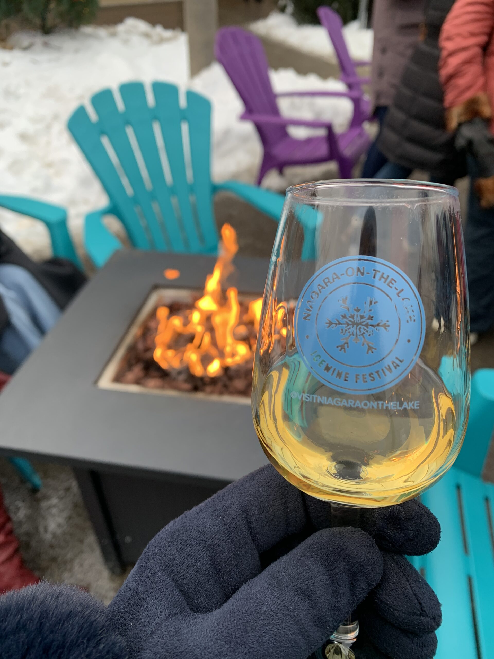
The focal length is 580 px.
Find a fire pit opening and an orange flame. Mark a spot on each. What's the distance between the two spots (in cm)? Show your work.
Fire pit opening: at (190, 337), depth: about 130.2 cm
Orange flame: at (209, 323), depth: about 131.5 cm
Gap in the image plane: about 5.3 cm
Depth gap = 131.5 - 130.2 = 1.3 cm
Distance = sqrt(gap in the image plane^2 + depth gap^2) = sqrt(5.3^2 + 1.3^2) = 5.5 cm
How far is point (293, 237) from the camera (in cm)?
66.6
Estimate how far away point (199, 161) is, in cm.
193.7
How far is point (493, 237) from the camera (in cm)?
162.6
